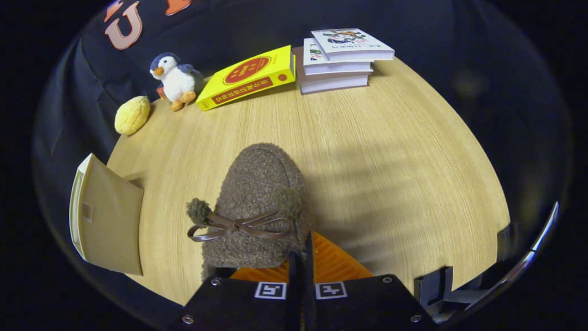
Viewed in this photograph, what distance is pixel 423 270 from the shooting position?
0.505ft

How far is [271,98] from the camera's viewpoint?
0.399m

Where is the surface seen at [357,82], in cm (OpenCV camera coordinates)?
(14.1, -21.1, 35.6)

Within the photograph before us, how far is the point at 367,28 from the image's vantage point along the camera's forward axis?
1.352ft

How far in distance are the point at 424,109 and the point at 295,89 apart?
29.2 centimetres

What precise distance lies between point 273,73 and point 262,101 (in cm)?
8.1

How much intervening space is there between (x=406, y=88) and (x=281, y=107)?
294 millimetres

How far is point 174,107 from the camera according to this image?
475 millimetres

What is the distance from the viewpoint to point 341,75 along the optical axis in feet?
1.142

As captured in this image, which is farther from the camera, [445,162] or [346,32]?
[346,32]

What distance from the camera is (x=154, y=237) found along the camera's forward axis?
0.266 metres

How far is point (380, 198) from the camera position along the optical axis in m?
0.229

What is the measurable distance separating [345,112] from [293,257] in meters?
0.306

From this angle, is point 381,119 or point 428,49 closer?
point 381,119

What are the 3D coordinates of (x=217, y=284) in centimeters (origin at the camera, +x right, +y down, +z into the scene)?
(-3.7, 6.5, 6.5)

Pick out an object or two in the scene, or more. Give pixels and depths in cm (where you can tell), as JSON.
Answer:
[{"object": "light wooden tabletop", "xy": [385, 151], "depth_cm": 26.6}, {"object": "leather bow", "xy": [239, 225]}]

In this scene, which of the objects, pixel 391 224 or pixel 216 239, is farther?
pixel 391 224

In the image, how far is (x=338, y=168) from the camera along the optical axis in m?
0.271
